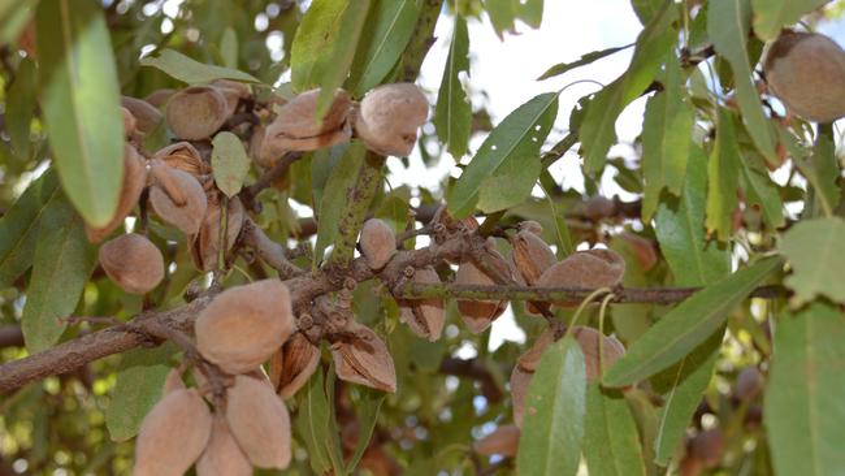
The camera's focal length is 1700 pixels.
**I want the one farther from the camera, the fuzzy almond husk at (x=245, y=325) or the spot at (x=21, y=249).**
Probably the spot at (x=21, y=249).

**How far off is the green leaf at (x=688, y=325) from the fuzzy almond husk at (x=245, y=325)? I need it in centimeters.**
Best guess: 15.6 centimeters.

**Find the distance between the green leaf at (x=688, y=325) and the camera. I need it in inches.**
23.2 inches.

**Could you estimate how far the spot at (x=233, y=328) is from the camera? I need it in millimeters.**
Maybe 604 millimeters.

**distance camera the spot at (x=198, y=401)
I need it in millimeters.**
Maybe 613 millimeters.

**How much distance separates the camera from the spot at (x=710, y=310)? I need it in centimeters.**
The camera is 58.9 centimeters from the spot at (x=710, y=310).

